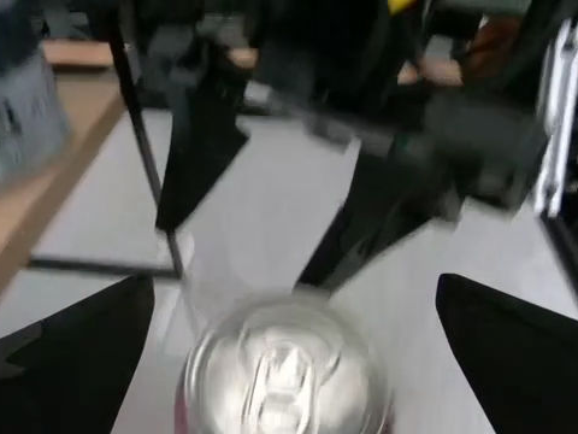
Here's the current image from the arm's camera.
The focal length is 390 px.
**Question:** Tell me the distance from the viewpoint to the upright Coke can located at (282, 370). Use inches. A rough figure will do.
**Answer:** 5in.

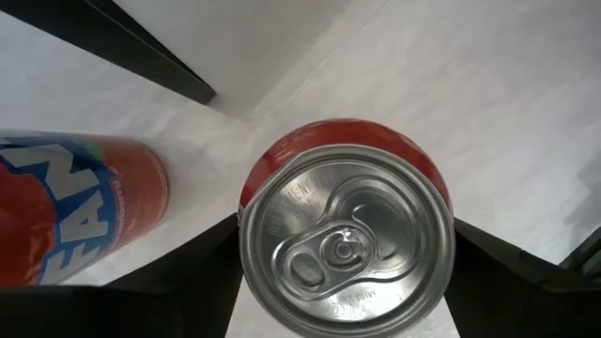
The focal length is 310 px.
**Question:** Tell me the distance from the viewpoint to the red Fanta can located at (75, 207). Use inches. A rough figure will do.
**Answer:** 4in.

